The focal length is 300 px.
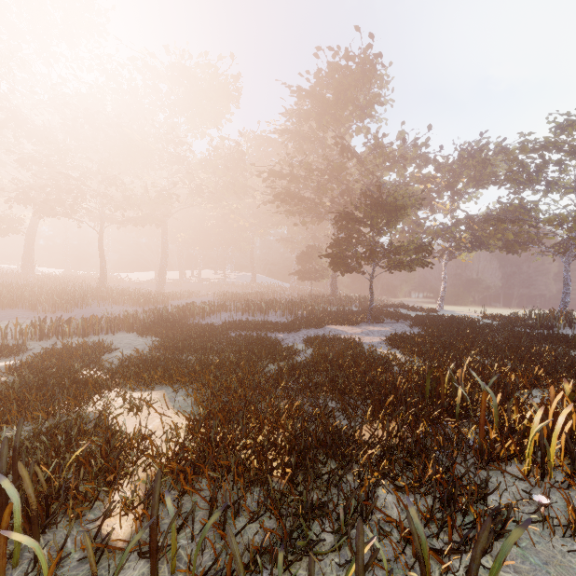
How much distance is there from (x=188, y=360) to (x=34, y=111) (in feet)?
209

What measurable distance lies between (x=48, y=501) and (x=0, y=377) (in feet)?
22.5

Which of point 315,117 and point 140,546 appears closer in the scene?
point 140,546

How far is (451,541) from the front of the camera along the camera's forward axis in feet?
10.5

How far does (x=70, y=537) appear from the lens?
3398 millimetres

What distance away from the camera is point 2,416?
20.0 ft

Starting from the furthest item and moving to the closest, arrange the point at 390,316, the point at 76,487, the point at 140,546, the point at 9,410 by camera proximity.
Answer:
1. the point at 390,316
2. the point at 9,410
3. the point at 76,487
4. the point at 140,546

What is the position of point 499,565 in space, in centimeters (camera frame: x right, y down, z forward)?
(163, 214, 233)

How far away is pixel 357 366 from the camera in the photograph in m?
9.11

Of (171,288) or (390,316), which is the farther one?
(171,288)

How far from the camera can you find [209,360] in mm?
10124

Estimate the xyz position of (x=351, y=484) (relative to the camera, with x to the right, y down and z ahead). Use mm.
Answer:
(920, 2829, 4336)

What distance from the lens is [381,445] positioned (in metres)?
4.94

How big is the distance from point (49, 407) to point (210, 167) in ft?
135

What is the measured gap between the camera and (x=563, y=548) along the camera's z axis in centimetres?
335

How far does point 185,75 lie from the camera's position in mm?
39108

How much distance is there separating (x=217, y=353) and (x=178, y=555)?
7.74m

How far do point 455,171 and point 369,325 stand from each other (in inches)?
1074

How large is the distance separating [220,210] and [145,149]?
65.8 feet

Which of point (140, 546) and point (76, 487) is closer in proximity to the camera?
point (140, 546)

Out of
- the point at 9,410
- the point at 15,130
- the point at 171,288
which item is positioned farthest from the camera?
the point at 171,288

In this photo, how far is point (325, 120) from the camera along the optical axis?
30950 mm

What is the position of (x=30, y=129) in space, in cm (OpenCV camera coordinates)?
(-2787, -1720, 3178)
